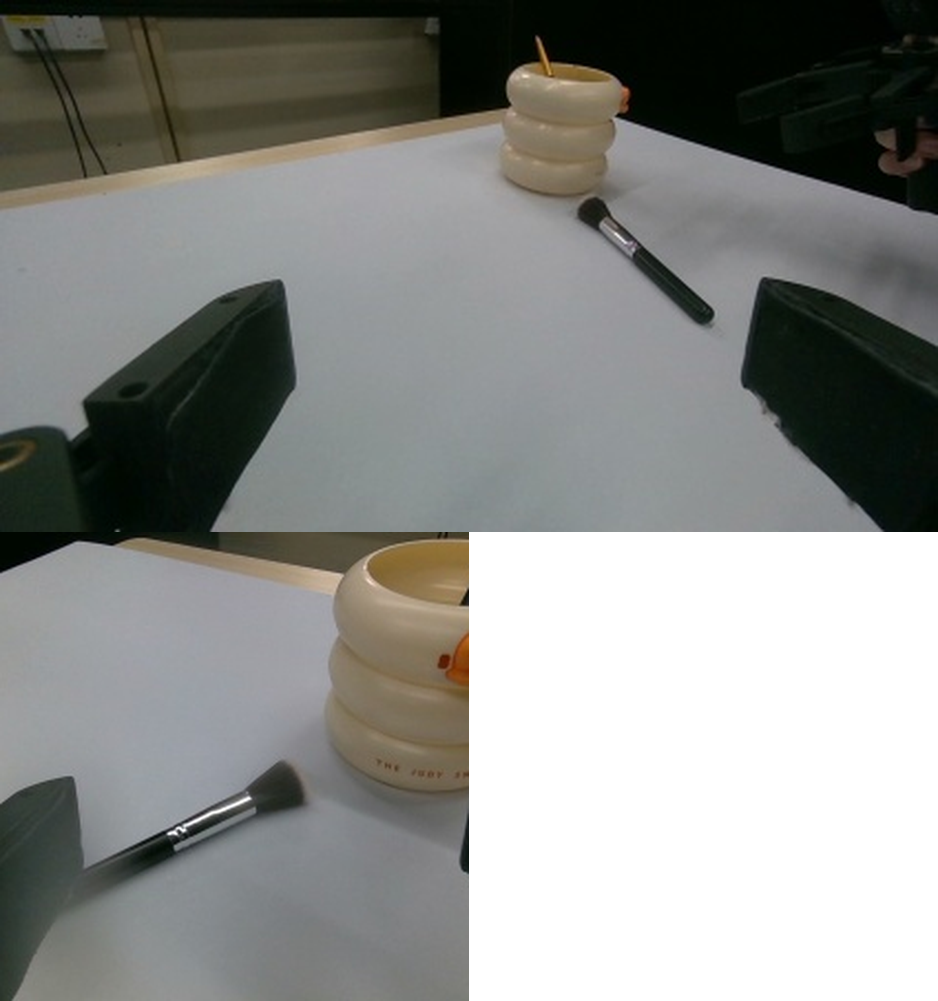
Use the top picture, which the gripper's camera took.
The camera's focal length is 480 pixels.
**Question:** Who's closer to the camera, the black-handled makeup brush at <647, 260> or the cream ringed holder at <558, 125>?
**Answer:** the black-handled makeup brush

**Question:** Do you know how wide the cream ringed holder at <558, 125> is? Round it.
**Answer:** 9 centimetres

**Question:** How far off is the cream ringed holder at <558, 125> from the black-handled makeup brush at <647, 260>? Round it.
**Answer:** 14 centimetres

